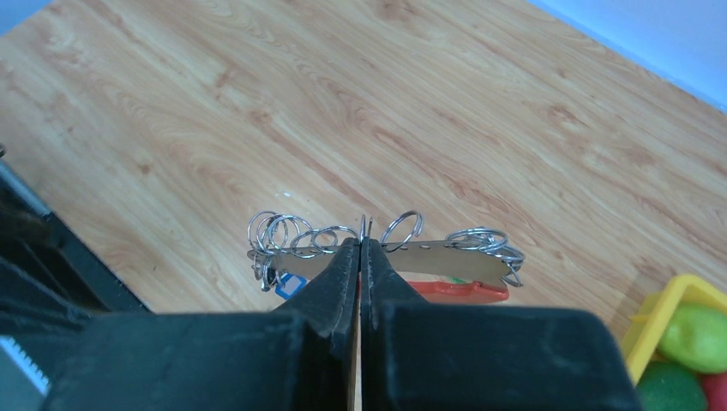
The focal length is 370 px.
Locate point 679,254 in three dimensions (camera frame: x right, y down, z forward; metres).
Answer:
(0.403, 0.065, 0.459)

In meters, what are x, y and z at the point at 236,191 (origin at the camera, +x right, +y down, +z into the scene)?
(-0.163, -0.016, 0.484)

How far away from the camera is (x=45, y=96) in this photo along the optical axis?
20.83 inches

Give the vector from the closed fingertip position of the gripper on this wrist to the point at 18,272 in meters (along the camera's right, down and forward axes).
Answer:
(-0.157, 0.015, 0.025)

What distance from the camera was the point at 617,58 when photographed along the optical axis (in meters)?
0.557

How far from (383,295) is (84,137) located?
1.919 feet

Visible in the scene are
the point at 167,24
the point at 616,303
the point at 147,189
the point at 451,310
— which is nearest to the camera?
the point at 451,310

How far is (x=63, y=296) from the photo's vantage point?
0.616 feet

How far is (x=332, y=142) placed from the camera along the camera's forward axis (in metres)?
0.507

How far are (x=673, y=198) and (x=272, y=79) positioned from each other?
57.7 cm

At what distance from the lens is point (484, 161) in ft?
1.638

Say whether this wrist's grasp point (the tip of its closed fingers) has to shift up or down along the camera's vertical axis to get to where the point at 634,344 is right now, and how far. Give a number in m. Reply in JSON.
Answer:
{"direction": "down", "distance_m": 0.128}

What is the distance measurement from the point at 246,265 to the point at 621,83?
1.951ft

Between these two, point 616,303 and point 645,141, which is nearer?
point 616,303

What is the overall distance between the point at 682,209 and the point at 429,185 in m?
0.334

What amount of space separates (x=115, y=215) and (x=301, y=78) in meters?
0.313

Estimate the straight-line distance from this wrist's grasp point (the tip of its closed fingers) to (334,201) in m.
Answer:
0.332

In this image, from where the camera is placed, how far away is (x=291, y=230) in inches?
18.35

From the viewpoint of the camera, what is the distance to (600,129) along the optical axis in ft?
1.696

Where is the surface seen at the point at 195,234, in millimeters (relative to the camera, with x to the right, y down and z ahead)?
(-209, 39, 464)

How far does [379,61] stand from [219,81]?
0.785 ft

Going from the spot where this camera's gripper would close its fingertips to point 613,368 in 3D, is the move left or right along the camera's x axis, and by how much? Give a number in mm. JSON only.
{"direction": "right", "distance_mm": 27}

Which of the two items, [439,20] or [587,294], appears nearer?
[587,294]

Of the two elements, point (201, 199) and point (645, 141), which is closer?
point (201, 199)

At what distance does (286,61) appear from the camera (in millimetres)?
551

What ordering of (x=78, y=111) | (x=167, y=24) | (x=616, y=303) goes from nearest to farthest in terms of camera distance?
(x=616, y=303) < (x=78, y=111) < (x=167, y=24)

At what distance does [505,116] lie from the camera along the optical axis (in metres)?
0.522
